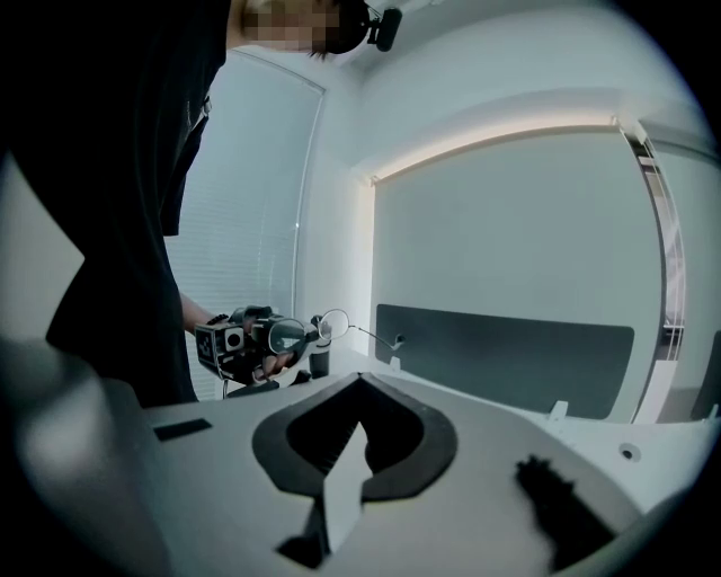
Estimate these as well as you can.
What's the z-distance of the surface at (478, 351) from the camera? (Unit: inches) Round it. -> 15 inches
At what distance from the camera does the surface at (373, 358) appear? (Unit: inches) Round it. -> 26 inches
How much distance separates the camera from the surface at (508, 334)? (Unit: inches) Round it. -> 13 inches
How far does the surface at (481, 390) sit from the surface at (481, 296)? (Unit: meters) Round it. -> 0.31 meters
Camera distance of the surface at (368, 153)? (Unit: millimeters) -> 806 millimeters
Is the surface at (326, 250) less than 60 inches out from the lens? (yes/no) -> Yes
